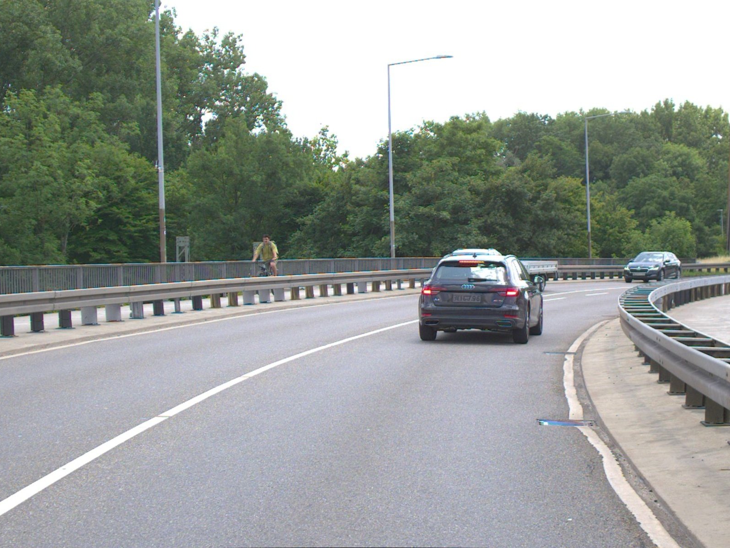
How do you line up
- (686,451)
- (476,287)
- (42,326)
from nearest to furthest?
(686,451) < (476,287) < (42,326)

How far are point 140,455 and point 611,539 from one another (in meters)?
4.02

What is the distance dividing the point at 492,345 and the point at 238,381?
8.26 metres

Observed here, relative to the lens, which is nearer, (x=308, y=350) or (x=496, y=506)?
(x=496, y=506)

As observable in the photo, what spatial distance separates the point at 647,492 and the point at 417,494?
148 centimetres

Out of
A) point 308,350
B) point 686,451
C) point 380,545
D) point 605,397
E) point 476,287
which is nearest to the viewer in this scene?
point 380,545

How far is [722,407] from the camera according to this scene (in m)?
12.4

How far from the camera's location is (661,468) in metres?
10.8

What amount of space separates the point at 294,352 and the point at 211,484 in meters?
12.2

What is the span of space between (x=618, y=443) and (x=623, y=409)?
2.01 metres

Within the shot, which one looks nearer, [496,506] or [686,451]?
[496,506]

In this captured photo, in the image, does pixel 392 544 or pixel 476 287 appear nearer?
pixel 392 544

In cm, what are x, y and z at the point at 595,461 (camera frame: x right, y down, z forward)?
(168, 135, 1141)

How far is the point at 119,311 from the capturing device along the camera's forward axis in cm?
2869

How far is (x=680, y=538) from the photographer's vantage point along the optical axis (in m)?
8.34

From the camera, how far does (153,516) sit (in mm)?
8904

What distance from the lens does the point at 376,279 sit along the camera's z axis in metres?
47.1

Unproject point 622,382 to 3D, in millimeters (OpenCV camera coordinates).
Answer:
(2861, 1191, 17405)

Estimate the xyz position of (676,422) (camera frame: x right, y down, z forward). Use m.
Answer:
(2.63, 1.25, 13.24)

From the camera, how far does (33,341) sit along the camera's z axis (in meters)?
22.8

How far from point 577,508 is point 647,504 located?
0.42 m

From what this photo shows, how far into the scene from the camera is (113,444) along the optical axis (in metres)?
11.8

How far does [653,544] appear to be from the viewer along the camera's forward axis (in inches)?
323
